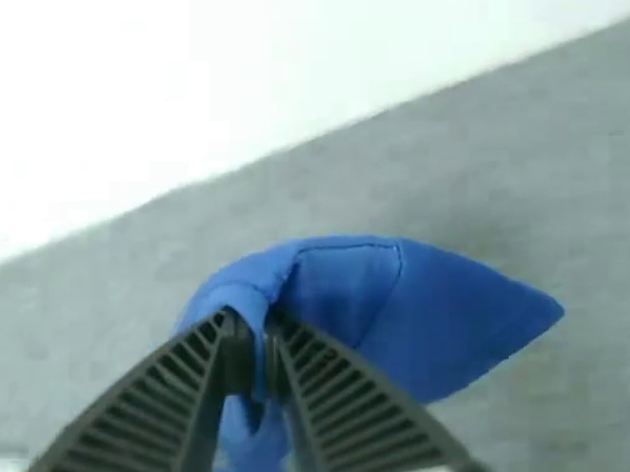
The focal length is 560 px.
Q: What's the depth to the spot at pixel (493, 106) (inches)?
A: 18.0 in
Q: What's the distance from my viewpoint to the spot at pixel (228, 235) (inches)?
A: 17.9 in
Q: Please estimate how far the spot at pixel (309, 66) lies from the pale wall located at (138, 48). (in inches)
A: 5.0 in
